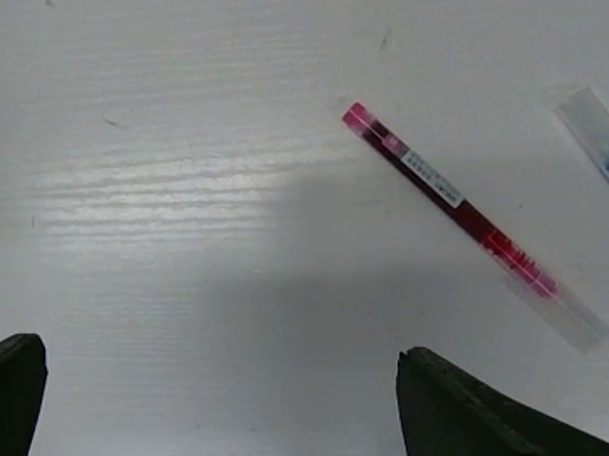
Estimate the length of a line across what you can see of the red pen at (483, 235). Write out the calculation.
Real span ~ 14.1 cm
Edge pixels: (349, 111), (596, 340)
Apparent span = sqrt((596 - 349)**2 + (340 - 111)**2) = 337 px
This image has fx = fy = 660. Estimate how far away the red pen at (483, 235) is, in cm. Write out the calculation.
Distance from the camera = focal length * real span / apparent span = 660 * 14.1 / 337 = 27.6 cm
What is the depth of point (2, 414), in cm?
12.8
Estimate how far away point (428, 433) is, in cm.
12.4
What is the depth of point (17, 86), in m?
0.281
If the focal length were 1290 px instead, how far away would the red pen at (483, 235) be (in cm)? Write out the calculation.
Distance from the camera = focal length * real span / apparent span = 1290 * 14.1 / 337 = 54.0 cm
